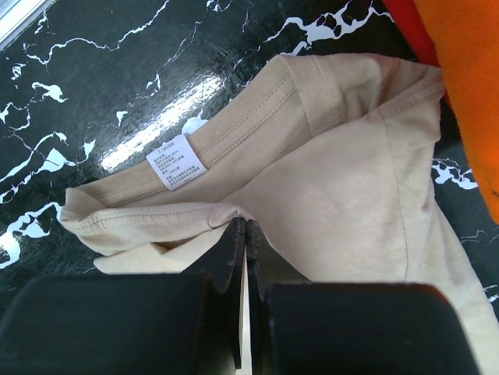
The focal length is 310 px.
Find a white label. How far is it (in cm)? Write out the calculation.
Location: (175, 163)
Opposite edges: (163, 144), (187, 181)
Size in the image = √((187 − 163)² + (181 − 144)²) = 44 px
Real size ≈ 3.0 cm
Depth = focal length × real size / size in the image = 310 × 3.0 / 44 = 21.1 cm
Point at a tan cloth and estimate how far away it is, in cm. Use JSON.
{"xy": [321, 150], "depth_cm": 19.5}
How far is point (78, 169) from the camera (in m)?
0.219
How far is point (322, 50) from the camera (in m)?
0.188
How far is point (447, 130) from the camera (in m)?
0.198
